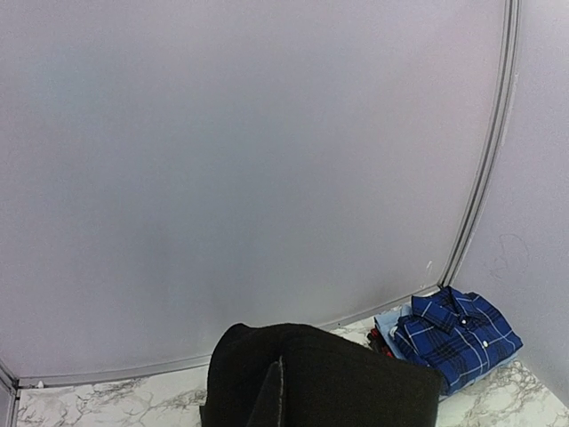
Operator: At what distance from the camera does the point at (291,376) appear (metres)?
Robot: The point at (291,376) sits about 0.081 metres away.
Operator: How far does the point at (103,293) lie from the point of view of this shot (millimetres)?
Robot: Maybe 423 millimetres.
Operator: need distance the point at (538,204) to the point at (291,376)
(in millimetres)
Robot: They're about 749 millimetres apart.
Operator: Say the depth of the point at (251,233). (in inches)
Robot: 19.2 inches.
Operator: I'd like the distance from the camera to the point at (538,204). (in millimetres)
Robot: The camera is 540 millimetres from the point at (538,204).
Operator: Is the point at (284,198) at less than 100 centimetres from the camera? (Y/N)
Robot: Y.
